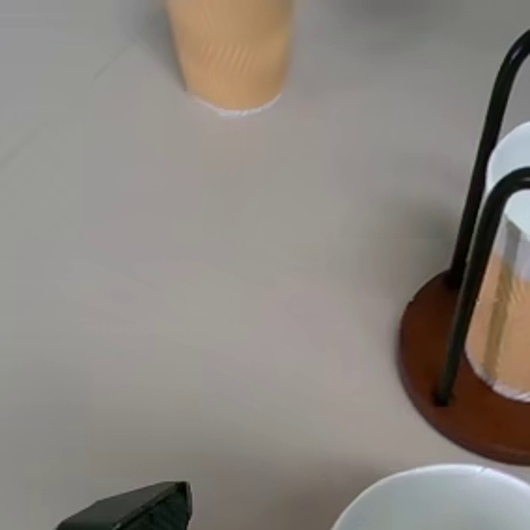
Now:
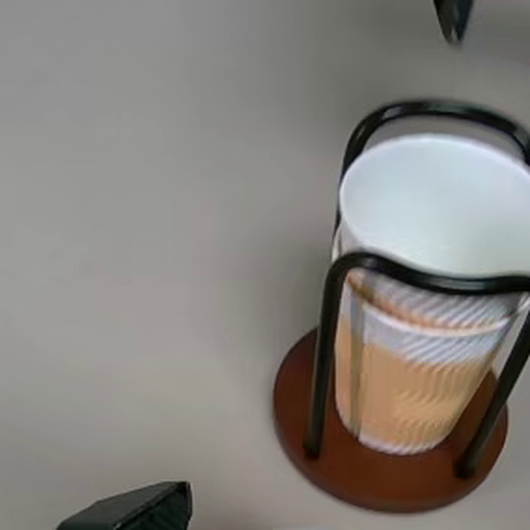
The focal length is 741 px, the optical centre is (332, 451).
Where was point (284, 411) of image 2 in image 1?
[410, 356]
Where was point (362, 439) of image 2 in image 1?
[497, 386]
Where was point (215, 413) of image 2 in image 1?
[339, 358]
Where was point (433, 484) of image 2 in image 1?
out of view
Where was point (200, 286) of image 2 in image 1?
[320, 231]
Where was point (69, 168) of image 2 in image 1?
[186, 113]
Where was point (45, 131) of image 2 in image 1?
[161, 76]
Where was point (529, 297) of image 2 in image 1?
out of view
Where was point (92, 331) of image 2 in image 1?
[212, 273]
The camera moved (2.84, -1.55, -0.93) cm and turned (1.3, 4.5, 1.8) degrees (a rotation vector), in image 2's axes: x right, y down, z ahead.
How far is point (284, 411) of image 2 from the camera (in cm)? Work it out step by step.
Same point in image 1: (410, 356)
Lens distortion: small
Corrected for the turn = (410, 356) rotated by (-1.3, -4.5, -1.8) degrees = (349, 372)
Disparity in x = 349 − 284 = 65 px
Pixels from centre = 349 − 332 = 17 px
Depth = (focal length × move right − pixels from centre × move ahead) ÷ disparity = (741 × 2.84 − 17 × (-0.93)) ÷ 65 = (2104.44 − (-15.81)) ÷ 65 = 2120.25 ÷ 65 = 32.6 cm
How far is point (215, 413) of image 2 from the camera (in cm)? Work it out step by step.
Same point in image 1: (339, 358)
Lens distortion: small
Corrected for the turn = (339, 358) rotated by (-1.3, -4.5, -1.8) degrees = (278, 376)
Disparity in x = 278 − 215 = 63 px
Pixels from centre = 278 − 332 = -54 px
Depth = (focal length × move right − pixels from centre × move ahead) ÷ disparity = (741 × 2.84 − (-54) × (-0.93)) ÷ 63 = (2104.44 − 50.22) ÷ 63 = 2054.22 ÷ 63 = 32.6 cm
